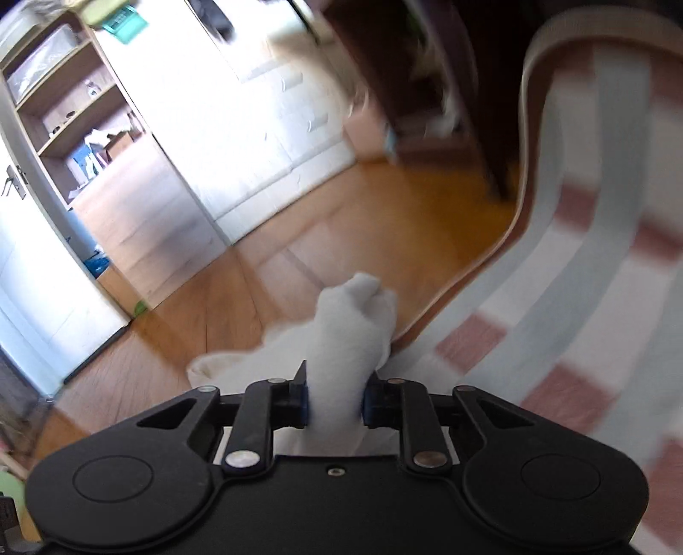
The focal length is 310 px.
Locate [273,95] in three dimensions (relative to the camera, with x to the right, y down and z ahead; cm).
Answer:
(-24.4, -81.7, 108.3)

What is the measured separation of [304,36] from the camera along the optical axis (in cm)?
101.6

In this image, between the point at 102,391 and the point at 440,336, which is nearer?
the point at 440,336

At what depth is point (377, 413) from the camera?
0.093m

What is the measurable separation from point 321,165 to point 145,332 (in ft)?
3.132

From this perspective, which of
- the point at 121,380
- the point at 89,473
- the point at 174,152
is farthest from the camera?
the point at 174,152

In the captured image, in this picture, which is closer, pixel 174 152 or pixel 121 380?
pixel 121 380

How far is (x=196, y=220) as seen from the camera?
1.151 m

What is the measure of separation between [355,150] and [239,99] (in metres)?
0.520

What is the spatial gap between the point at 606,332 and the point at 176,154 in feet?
4.330

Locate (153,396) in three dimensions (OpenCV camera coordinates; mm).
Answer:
(-397, 212, 602)

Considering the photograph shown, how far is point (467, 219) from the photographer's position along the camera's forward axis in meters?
0.501

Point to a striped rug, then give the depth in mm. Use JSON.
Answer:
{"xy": [598, 299], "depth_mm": 245}

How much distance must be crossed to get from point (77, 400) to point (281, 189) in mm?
1213

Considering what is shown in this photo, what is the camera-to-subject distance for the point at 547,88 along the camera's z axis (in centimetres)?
26.5

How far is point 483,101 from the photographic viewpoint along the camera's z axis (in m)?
0.441

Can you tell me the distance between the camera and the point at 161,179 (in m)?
1.044

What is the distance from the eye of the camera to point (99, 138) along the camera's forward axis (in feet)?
3.302
